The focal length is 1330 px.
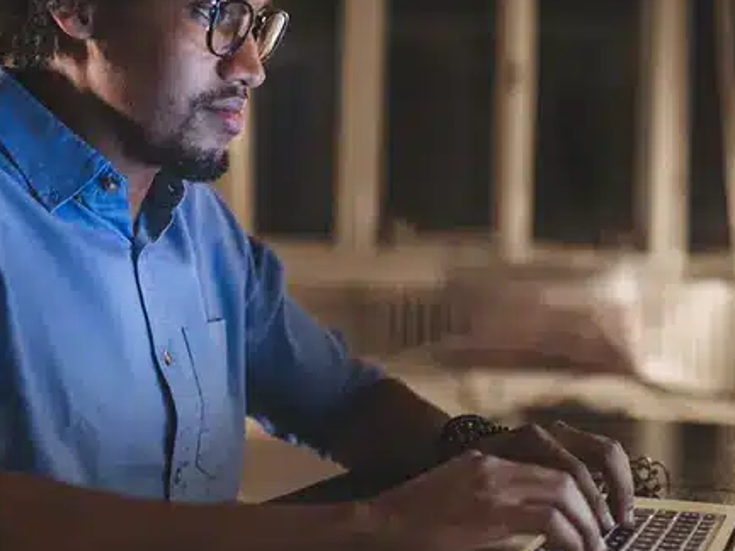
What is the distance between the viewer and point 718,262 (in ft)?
14.2

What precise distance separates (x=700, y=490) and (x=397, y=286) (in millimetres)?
2956

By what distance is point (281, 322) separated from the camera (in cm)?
155

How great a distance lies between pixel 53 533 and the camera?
32.3 inches

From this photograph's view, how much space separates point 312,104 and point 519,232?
875mm

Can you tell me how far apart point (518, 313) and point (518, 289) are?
76 mm

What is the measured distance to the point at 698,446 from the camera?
1700 millimetres

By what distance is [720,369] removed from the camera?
4205 mm

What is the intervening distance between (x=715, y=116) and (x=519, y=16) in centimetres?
73

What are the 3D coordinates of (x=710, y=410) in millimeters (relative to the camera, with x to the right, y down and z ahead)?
(1014, 400, 3938)

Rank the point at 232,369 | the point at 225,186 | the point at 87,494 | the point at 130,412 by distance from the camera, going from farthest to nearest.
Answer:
the point at 225,186 > the point at 232,369 > the point at 130,412 > the point at 87,494

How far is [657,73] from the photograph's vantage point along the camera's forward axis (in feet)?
14.2

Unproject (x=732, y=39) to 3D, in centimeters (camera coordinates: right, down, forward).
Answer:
(113, -73, 407)

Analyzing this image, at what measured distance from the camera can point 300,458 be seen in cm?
407

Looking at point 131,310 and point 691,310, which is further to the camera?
point 691,310

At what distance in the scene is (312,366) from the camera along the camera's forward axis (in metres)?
1.54

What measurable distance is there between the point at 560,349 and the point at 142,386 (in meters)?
2.87

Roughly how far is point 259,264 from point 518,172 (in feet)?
9.49

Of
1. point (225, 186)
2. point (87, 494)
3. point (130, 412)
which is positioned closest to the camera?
point (87, 494)

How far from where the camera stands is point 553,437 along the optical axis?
122 centimetres

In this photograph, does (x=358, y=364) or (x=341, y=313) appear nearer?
(x=358, y=364)

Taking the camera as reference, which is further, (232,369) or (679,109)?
(679,109)

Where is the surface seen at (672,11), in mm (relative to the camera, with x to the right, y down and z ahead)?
(997, -863, 4297)
